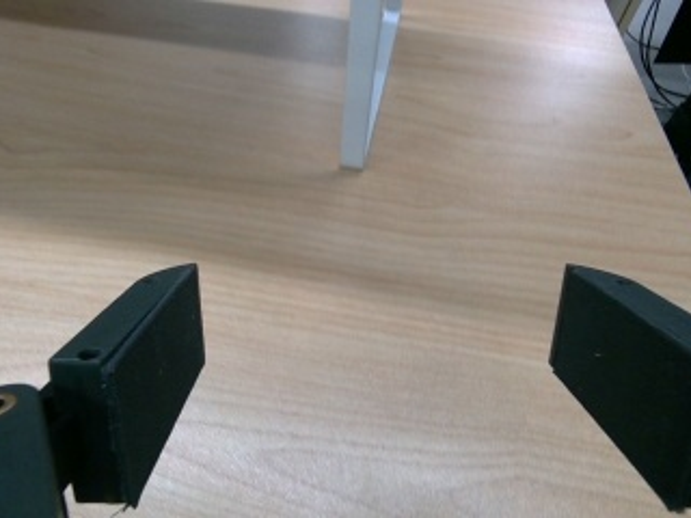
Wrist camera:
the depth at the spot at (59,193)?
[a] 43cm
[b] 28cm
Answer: b
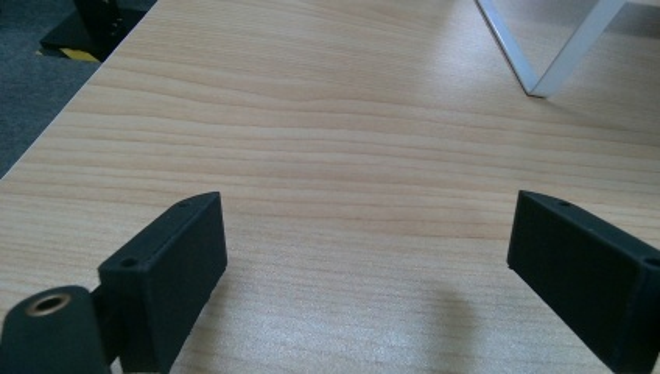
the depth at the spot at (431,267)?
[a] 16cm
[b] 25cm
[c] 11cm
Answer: a
